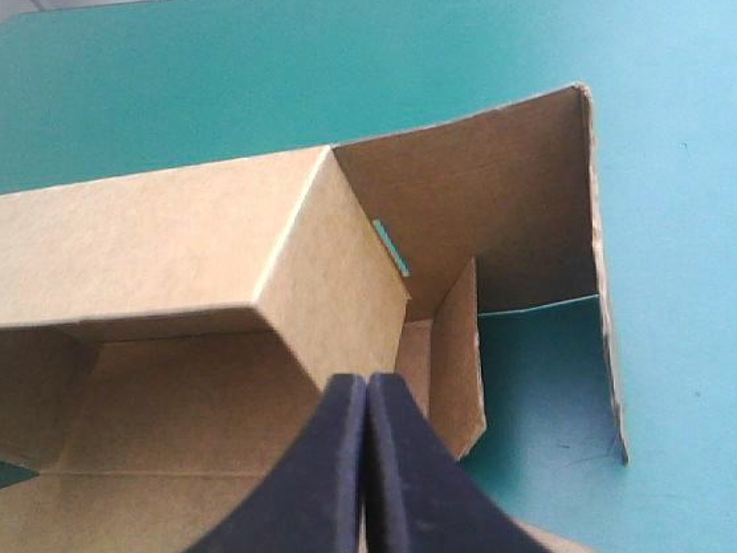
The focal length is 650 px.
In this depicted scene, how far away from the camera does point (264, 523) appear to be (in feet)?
0.24

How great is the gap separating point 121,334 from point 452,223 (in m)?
0.25

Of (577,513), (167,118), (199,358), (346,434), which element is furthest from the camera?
(167,118)

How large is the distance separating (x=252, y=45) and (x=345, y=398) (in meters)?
0.60

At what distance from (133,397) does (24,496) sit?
0.293 ft

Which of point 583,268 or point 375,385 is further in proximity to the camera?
point 583,268

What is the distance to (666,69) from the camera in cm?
47.3

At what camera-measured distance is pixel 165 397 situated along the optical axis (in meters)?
0.44

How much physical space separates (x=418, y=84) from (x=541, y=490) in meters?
0.34

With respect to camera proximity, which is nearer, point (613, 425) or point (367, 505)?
point (367, 505)

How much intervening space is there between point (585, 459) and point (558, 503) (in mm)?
27

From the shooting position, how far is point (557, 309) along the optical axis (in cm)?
40.2

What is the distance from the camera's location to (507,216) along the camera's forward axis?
330 mm

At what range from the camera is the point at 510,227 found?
337 millimetres

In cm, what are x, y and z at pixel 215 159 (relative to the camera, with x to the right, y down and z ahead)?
(-13.4, -10.2, 56.8)

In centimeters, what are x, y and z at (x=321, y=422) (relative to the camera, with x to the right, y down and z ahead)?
(-0.7, 2.2, 9.9)

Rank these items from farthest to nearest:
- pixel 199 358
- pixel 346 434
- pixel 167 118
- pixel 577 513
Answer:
pixel 167 118 > pixel 199 358 > pixel 577 513 > pixel 346 434

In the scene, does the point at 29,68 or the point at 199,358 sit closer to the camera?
the point at 199,358

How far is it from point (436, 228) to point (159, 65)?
458mm

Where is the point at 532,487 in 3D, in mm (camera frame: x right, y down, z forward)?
(87, 111, 356)

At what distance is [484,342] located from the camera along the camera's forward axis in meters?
0.41

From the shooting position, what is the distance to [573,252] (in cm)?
35.5

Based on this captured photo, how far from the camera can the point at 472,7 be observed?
57.3cm
